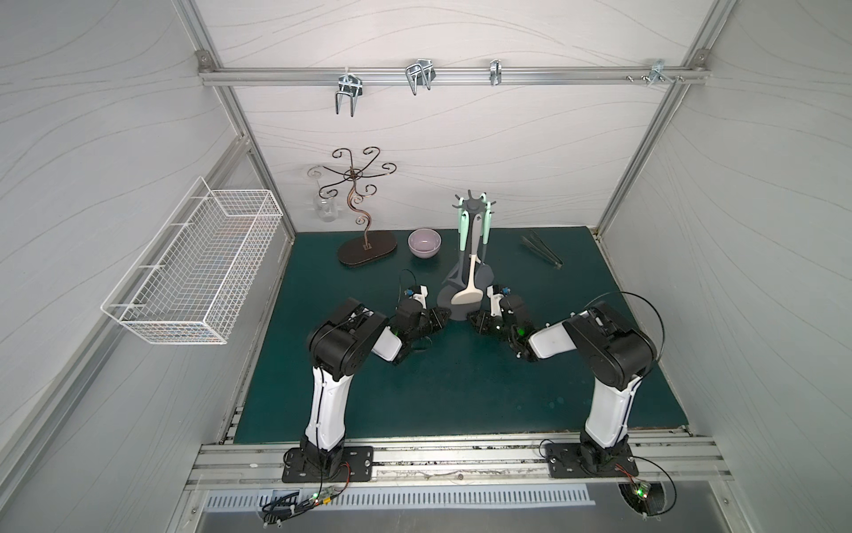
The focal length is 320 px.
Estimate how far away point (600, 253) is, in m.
1.184
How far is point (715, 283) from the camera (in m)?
0.773
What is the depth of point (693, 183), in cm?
84.5
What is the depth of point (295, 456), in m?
0.754
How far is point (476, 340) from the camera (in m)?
0.974
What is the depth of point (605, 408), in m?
0.592
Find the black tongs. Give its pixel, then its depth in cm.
(531, 240), 122.1 cm
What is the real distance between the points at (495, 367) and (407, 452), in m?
0.314
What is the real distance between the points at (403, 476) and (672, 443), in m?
0.656
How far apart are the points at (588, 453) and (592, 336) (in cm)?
30.2
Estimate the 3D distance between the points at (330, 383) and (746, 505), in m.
0.931
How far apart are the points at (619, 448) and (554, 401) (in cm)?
19.9
